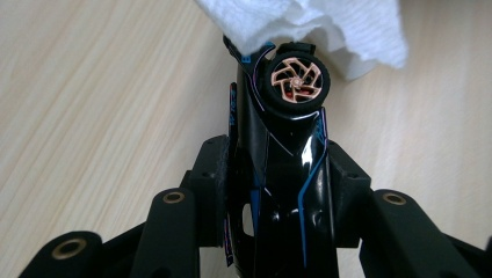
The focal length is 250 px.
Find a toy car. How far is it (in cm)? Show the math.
Pixel: (279, 178)
Edge pixels: (228, 158), (326, 155)
Span in pixels = √((326 − 228)² + (158 − 155)²) = 98 px
True span ≈ 3.4 cm
Distance from the camera = focal length × true span ÷ span in pixels = 250 × 3.4 ÷ 98 = 8.7 cm
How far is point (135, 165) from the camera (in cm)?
16.1
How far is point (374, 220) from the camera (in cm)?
6.3
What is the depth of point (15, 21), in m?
0.22
